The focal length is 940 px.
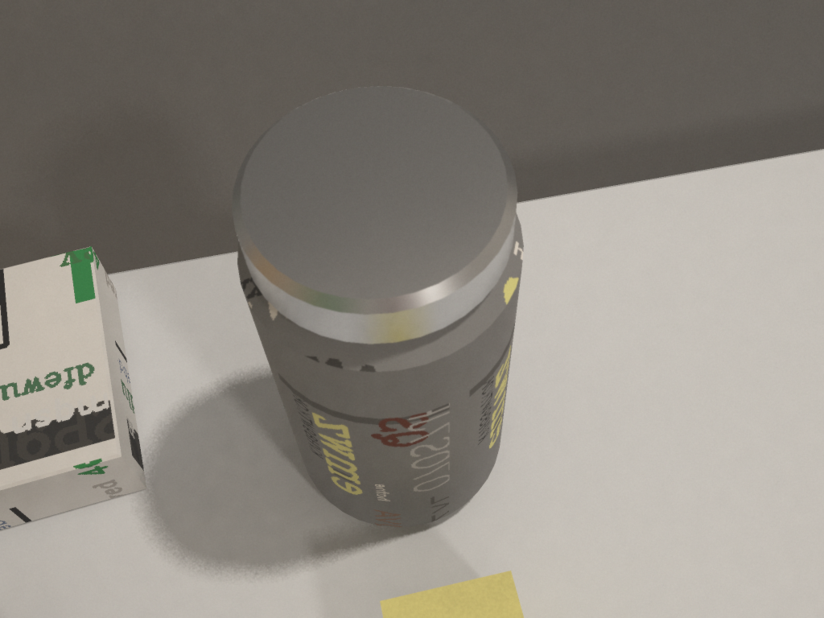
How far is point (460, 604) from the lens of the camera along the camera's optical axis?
22.8 centimetres

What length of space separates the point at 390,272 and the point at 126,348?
0.534 feet

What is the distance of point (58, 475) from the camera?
257 mm

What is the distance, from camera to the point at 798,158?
33.7 centimetres

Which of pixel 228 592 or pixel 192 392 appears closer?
pixel 228 592

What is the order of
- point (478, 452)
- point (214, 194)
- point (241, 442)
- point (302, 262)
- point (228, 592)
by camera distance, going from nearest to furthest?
point (302, 262) < point (478, 452) < point (228, 592) < point (241, 442) < point (214, 194)

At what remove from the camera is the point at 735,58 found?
441 millimetres

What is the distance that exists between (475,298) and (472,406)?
43mm

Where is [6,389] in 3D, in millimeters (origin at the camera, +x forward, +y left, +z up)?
(269, 116, -23)

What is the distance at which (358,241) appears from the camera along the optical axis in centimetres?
17.5

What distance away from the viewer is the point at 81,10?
350 mm

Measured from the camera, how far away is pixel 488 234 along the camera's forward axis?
17.4 centimetres

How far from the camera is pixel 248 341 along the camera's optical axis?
30.6cm

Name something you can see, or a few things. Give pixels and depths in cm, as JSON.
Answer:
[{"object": "jar", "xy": [385, 294], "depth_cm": 16.8}]

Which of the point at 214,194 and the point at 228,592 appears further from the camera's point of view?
the point at 214,194

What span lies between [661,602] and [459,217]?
0.142m

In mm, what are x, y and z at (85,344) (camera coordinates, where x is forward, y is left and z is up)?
(276, 96, -10)

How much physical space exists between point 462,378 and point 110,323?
0.142 meters
